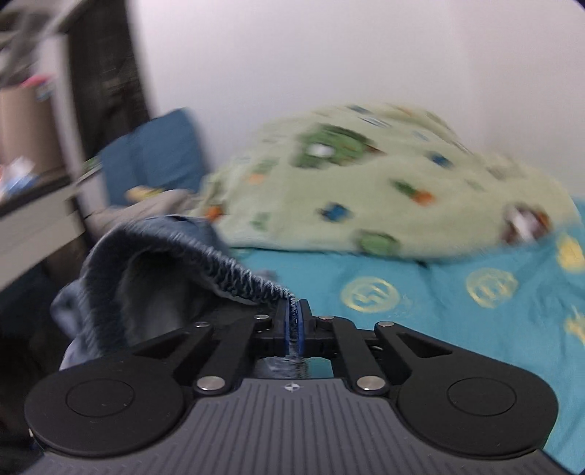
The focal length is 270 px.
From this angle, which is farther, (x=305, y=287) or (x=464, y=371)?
(x=305, y=287)

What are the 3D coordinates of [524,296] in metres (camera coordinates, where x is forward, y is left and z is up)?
(0.238, -0.282, -0.071)

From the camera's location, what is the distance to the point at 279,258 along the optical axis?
1.675 feet

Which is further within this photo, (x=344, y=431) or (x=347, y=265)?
(x=347, y=265)

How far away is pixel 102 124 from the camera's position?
1.31 m

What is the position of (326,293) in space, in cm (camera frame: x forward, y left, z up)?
(36.9, -4.5, -7.6)

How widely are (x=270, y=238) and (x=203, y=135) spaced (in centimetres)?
85.3

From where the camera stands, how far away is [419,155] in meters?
0.53

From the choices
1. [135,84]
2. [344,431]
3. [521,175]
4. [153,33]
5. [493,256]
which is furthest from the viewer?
[135,84]

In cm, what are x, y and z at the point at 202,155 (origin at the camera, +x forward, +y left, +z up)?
(117.3, 42.2, 38.5)

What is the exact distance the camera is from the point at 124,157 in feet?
3.73

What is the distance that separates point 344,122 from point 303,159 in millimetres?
169

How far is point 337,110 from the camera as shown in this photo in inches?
30.07

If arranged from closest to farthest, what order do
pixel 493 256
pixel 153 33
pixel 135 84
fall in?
1. pixel 493 256
2. pixel 153 33
3. pixel 135 84

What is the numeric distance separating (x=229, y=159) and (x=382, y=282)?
98.2 cm

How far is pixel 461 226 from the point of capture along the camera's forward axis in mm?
370

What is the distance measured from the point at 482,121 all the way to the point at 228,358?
4.063 ft

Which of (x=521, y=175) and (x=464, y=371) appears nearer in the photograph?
(x=464, y=371)

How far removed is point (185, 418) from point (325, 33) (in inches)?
46.96

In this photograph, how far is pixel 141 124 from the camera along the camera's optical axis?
1.28m

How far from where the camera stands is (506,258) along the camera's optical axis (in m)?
0.31

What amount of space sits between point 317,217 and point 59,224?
688 millimetres

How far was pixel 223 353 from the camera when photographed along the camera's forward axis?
2.71 inches
